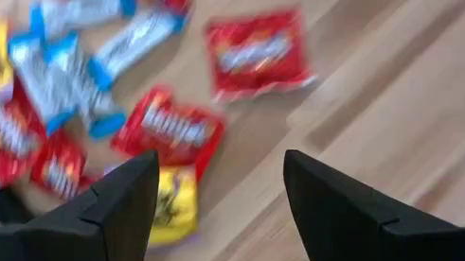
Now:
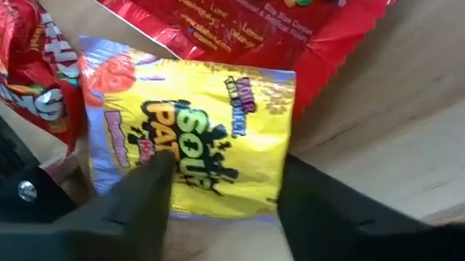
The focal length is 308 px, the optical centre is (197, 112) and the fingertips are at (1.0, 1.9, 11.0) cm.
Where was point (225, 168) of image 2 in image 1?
[170, 212]
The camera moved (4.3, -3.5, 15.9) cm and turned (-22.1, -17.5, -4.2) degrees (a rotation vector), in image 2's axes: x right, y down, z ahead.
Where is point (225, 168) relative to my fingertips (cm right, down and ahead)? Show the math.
In image 1: (170, 212)
Lens distortion: small
Without the rotation = (170, 212) rotated by (22.1, 17.5, 4.2) degrees = (263, 91)
Parallax in y = 91 - 168 = -77 px
Pixels from centre = 91 - 112 = -21 px
Depth = (focal length * move down - pixels from centre * move ahead) / parallax = (308 * (-3.5) - (-21) * 15.9) / (-77) = (-1078 - (-333.9)) / (-77) = -744.1 / (-77) = 9.7 cm
Right of the camera = (x - centre x) * depth / focal length = (225 - 197) * 9.7 / 308 = 0.9 cm
Down from the camera = (y - centre y) * depth / focal length = (168 - 112) * 9.7 / 308 = 1.8 cm
Offset = (right, down, depth) - fingertips = (0.9, 1.8, 9.7) - (1.0, 1.9, 11.0) = (-0.1, -0.1, -1.3) cm
Between the fingers? yes
